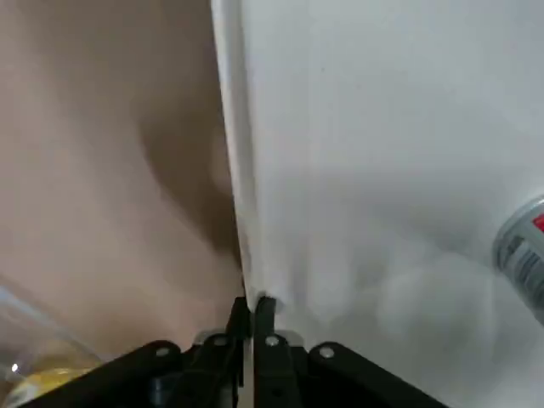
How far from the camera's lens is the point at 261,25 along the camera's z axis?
11.0cm

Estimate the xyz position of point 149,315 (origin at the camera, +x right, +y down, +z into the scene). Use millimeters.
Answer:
(-69, 59, 182)

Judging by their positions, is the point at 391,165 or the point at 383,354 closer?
the point at 391,165

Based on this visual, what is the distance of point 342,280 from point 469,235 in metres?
0.063

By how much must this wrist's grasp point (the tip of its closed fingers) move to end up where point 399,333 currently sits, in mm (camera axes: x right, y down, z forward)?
(80, 20, 30)

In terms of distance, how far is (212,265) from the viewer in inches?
6.30

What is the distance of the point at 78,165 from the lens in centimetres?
13.3

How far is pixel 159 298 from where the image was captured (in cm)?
17.4

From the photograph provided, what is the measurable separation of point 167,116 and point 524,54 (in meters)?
0.128

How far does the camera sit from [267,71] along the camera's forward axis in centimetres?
11.8

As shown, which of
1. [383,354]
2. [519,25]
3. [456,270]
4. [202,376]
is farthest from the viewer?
[383,354]

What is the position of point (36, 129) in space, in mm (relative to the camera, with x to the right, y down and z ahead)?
(-91, -30, 125)

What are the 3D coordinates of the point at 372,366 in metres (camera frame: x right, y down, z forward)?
(0.029, 0.046, 0.096)

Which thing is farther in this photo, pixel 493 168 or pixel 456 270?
pixel 456 270

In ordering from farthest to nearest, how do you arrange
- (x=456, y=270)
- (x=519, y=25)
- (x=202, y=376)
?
1. (x=456, y=270)
2. (x=519, y=25)
3. (x=202, y=376)

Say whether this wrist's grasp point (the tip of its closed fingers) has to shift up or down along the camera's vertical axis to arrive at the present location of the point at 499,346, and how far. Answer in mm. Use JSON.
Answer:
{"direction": "down", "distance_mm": 30}

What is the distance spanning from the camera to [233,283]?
16.7 cm

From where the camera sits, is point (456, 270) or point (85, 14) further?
point (456, 270)

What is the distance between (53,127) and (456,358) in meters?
0.240

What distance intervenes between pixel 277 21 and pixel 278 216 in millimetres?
76

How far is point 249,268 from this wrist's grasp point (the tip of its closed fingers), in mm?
22

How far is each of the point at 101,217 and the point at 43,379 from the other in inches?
4.88

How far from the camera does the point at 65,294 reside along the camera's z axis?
175 millimetres

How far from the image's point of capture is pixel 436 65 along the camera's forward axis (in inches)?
4.58

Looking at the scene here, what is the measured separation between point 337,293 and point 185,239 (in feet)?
0.267

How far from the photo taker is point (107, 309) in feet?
0.592

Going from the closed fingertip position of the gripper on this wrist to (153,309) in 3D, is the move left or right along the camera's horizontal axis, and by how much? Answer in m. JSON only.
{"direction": "left", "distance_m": 0.057}
